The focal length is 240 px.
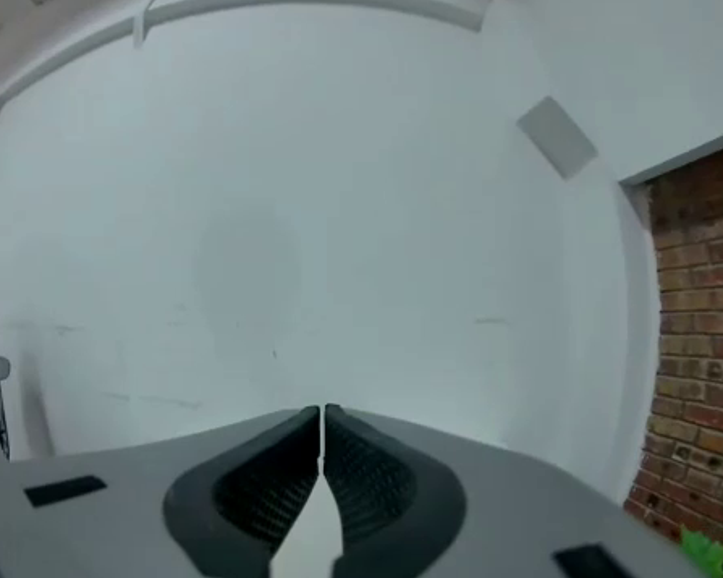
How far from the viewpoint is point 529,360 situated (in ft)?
1.790

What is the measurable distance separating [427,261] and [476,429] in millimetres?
402

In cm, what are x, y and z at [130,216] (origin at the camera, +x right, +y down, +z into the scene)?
(-50.4, -16.3, 38.5)

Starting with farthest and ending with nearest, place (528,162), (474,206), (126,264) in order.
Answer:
(528,162) > (474,206) > (126,264)

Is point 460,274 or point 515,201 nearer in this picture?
point 460,274

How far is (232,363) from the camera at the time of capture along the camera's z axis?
1.363 ft

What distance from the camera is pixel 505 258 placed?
1.799 ft

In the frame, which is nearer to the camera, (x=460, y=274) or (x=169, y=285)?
(x=169, y=285)

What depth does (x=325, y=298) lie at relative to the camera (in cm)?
46.1

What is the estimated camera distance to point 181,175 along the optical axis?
415mm

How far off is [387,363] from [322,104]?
1.959 feet

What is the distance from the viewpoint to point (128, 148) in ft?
1.267

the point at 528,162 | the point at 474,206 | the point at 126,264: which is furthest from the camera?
the point at 528,162

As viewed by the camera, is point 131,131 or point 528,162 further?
point 528,162

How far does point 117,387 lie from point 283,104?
75.1 centimetres

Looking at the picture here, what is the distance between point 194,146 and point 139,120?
0.714 feet

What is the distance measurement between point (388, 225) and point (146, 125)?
653mm

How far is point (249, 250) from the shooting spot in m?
0.438

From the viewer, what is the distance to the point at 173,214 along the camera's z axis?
40.8 cm

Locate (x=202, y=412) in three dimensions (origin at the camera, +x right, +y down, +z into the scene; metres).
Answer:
(-0.308, 0.249, 0.394)

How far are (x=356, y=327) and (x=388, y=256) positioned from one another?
15.6 centimetres

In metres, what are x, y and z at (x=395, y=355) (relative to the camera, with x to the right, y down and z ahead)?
(0.069, 0.132, 0.480)

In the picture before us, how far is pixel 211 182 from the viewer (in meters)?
0.428
